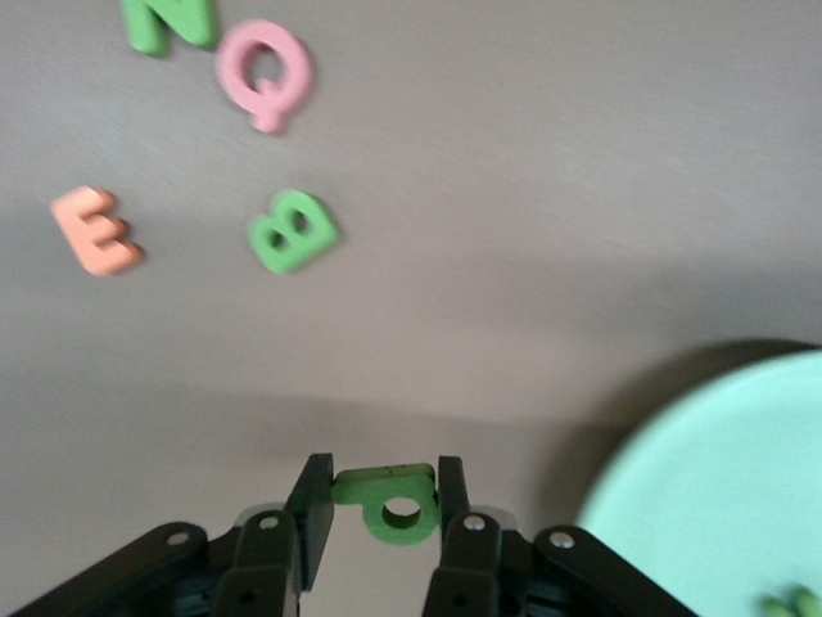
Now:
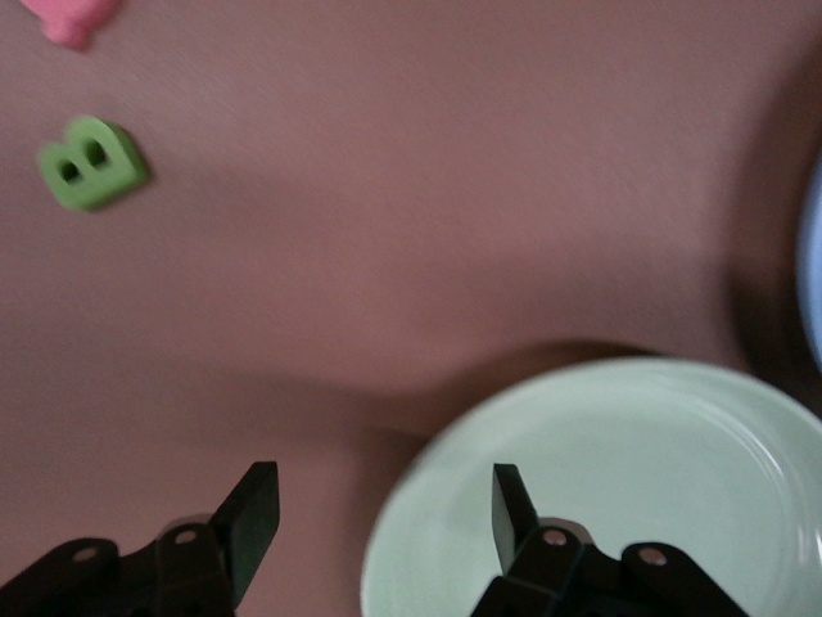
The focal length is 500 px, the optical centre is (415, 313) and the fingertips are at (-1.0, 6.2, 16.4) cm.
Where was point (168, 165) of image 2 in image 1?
[359, 224]
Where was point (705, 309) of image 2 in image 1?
out of view
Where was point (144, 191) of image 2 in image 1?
[339, 250]
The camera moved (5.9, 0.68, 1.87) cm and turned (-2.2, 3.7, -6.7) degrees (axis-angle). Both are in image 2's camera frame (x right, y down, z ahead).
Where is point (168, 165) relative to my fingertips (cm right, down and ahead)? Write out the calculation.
Match in image 1: (359, 224)
Lens distortion: small
Without the rotation = (359, 224) rotated by (2.2, -3.7, 6.7) degrees = (338, 195)
Shift in x = 338 - 168 = 170 px
Pixels from centre = 338 - 415 = -77 px
Depth = (focal length × move right - pixels from centre × move ahead) / shift = (500 × 5.9 - (-77) × 1.87) / 170 = (2950 - (-143.99)) / 170 = 3093.99 / 170 = 18.2 cm
Right of the camera ≈ -9.1 cm
Down from the camera ≈ -5.5 cm
Offset = (right, down, depth) - fingertips = (-9.1, -5.5, 18.2) - (-1.0, 6.2, 16.4) = (-8.1, -11.7, 1.8) cm
Between the fingers? no
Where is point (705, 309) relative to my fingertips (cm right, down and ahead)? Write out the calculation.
Match in image 1: out of view, so can't triangulate
Depth ≈ 19.2 cm
Right of the camera ≈ 11.3 cm
Down from the camera ≈ -0.2 cm
Offset = (right, down, depth) - fingertips = (11.3, -0.2, 19.2) - (-1.0, 6.2, 16.4) = (12.3, -6.4, 2.8) cm
Between the fingers? no
